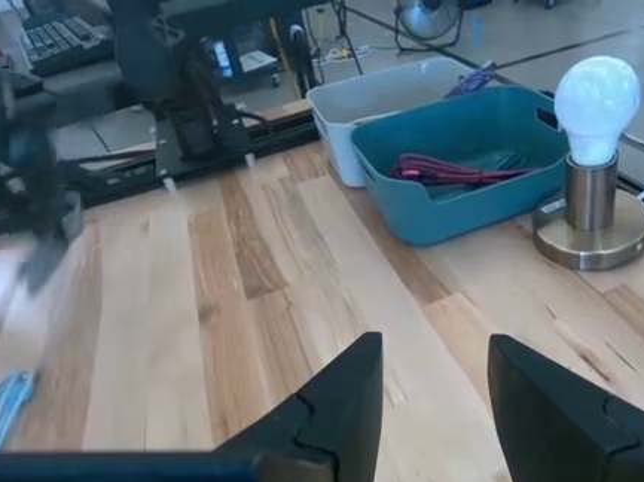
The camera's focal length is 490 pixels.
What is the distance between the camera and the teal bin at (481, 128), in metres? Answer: 0.539 metres
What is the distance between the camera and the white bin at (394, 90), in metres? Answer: 0.627 metres
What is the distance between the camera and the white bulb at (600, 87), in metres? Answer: 0.333 metres
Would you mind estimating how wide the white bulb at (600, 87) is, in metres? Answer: 0.055 metres
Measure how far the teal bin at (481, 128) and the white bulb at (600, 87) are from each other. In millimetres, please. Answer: 213 millimetres
